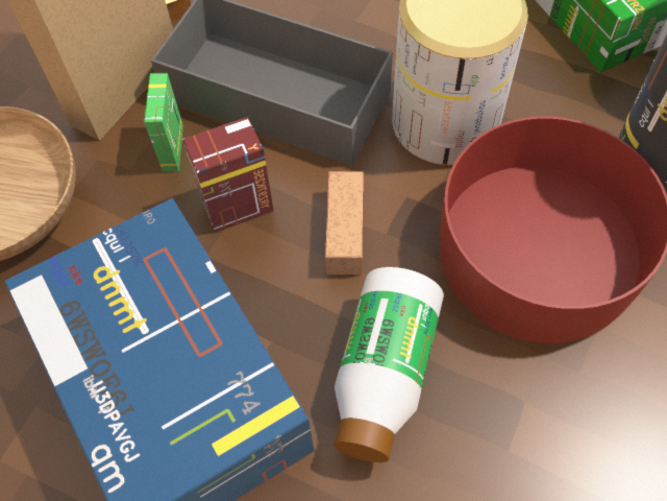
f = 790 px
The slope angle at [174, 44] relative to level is 90 degrees.
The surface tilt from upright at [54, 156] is 47 degrees.
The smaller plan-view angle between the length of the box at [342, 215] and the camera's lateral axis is 88 degrees.
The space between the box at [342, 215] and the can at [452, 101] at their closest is 0.043m.
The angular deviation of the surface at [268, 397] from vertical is 90 degrees.
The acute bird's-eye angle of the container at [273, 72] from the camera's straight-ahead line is 64 degrees.
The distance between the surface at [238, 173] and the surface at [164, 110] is 0.068m.
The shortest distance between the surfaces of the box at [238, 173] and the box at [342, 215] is 0.036m.
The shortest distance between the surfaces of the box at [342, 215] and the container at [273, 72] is 0.021m.
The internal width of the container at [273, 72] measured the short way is 0.066m.
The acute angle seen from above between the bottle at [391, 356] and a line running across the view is 74 degrees.
